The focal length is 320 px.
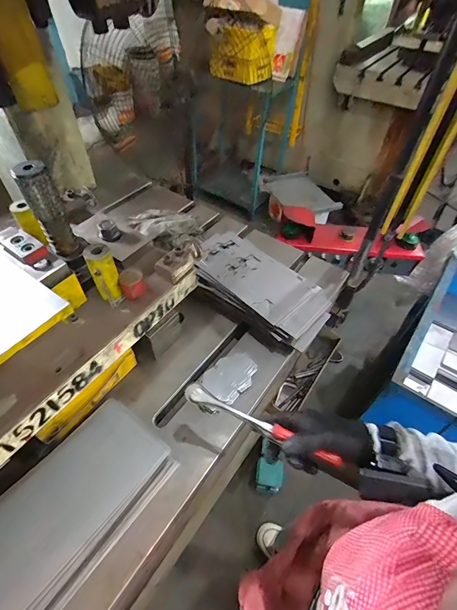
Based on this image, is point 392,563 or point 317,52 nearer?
point 392,563

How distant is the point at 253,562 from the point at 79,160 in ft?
4.74

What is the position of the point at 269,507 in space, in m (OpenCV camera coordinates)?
(0.165, 0.807, 1.274)

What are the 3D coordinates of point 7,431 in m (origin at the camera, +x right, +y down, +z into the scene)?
(-0.287, 0.164, 0.416)

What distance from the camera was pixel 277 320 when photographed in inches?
24.60

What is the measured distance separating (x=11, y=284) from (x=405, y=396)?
1.06 metres

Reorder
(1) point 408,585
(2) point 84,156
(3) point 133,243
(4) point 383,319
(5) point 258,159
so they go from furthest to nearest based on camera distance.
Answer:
(5) point 258,159
(4) point 383,319
(2) point 84,156
(3) point 133,243
(1) point 408,585

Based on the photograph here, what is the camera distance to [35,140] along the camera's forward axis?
2.718 ft

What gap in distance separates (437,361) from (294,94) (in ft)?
6.87

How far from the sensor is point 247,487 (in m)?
1.29

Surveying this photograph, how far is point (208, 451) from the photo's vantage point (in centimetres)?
52.8

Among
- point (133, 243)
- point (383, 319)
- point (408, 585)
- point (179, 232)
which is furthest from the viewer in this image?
point (383, 319)

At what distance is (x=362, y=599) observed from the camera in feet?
0.76

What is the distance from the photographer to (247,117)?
2.39m

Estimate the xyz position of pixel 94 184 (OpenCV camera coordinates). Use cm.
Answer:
(-44.0, -39.5, 104.9)

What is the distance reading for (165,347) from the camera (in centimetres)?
65.1

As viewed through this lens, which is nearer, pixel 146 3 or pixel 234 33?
pixel 146 3

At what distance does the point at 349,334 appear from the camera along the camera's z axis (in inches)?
82.11

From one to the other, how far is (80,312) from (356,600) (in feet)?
1.65

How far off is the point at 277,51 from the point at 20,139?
2133 mm

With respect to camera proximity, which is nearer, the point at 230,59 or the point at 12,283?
the point at 12,283

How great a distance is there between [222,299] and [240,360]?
14.4 cm

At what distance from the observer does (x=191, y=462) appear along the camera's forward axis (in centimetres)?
51.4
